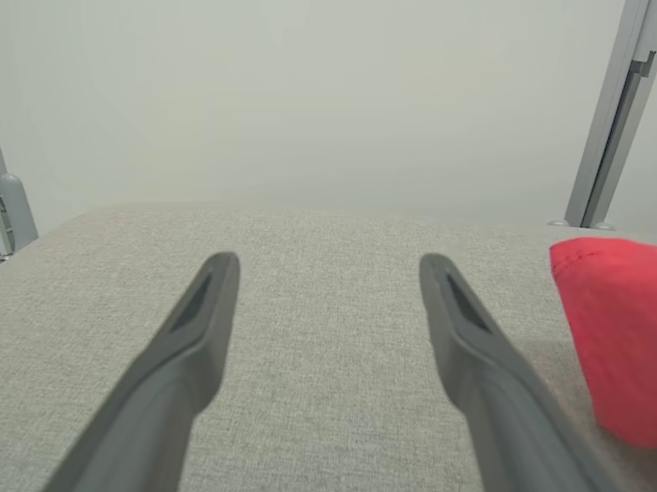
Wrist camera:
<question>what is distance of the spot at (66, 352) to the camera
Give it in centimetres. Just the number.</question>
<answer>28.8</answer>
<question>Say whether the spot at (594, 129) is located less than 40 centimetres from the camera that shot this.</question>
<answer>no</answer>
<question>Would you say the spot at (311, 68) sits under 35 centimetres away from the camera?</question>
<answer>no</answer>
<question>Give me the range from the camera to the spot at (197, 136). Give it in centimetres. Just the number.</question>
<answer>76.4</answer>
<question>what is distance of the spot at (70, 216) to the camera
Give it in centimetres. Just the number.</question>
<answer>88.5</answer>
